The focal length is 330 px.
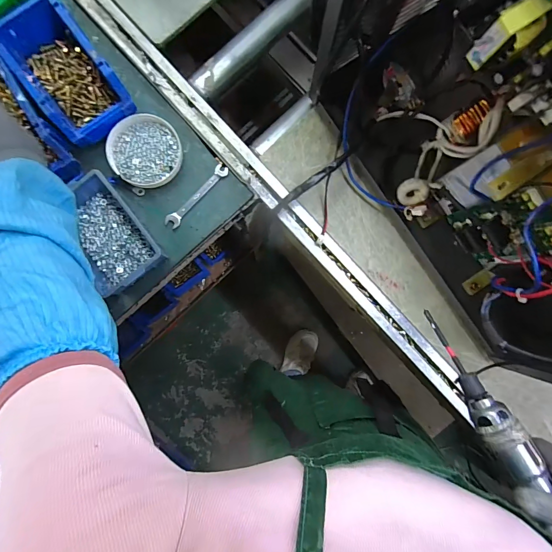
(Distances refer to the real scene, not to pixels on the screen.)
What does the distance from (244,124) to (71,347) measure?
3.522 feet

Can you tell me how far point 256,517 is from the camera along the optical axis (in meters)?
0.187

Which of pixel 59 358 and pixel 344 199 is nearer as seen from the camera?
pixel 59 358

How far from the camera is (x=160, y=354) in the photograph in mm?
1219

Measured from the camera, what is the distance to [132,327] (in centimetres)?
83.2

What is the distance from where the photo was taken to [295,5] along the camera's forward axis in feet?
1.768

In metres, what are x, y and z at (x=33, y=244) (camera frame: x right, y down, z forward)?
(-0.224, -0.029, 0.303)

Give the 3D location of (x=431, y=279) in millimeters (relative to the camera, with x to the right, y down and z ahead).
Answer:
(244, 6, 516)

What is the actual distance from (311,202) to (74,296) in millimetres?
356

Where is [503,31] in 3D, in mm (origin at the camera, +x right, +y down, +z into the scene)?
(175, -188, 252)

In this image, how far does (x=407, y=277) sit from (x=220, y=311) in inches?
33.14

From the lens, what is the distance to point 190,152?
49.7cm

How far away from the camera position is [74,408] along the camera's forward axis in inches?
8.21

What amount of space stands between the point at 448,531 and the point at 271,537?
117 mm

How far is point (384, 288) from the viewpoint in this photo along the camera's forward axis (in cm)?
51.3

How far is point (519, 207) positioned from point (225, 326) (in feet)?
3.371

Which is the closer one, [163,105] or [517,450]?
[517,450]

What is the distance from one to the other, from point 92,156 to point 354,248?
1.370ft

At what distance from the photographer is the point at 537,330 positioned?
45.9 cm

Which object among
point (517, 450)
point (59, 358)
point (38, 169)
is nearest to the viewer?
point (59, 358)

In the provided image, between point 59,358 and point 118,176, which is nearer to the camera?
point 59,358

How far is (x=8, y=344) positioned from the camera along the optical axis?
0.233m

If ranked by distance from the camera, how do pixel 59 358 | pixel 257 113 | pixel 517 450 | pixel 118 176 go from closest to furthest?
pixel 59 358 < pixel 517 450 < pixel 118 176 < pixel 257 113
